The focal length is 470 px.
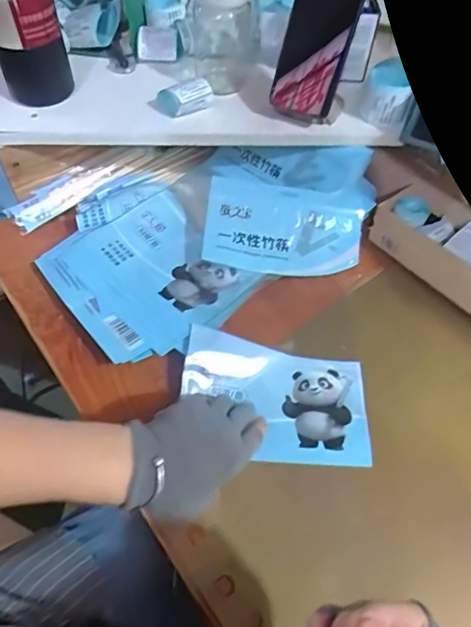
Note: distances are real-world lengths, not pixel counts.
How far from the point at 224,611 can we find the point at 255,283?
33.0cm

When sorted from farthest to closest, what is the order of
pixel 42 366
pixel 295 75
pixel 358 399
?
pixel 42 366 > pixel 295 75 > pixel 358 399

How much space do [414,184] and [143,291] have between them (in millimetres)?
373

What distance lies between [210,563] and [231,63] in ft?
1.969

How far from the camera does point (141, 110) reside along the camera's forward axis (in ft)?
1.965

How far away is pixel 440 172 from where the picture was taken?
59.7 cm

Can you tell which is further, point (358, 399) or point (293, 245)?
point (293, 245)

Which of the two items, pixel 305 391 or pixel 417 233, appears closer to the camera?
pixel 305 391

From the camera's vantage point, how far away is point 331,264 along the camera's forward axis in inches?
22.97

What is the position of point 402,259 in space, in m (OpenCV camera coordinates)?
(0.217, -0.070, 0.608)

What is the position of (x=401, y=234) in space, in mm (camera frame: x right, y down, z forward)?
(213, -102, 598)

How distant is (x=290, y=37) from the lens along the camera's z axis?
54.4 cm

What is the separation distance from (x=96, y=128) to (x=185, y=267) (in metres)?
0.204

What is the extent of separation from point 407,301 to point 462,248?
9.2cm

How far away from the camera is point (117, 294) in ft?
1.793

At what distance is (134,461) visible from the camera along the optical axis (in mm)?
352

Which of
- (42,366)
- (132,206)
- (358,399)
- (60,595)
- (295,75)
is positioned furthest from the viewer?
(42,366)

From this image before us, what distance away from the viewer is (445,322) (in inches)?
23.13

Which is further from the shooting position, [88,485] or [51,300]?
[51,300]

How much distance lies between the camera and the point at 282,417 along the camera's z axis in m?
0.494

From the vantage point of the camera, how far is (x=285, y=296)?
1.942 feet

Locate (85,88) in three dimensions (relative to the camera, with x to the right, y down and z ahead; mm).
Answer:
(-200, -301, 620)

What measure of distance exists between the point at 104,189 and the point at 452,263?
464 millimetres
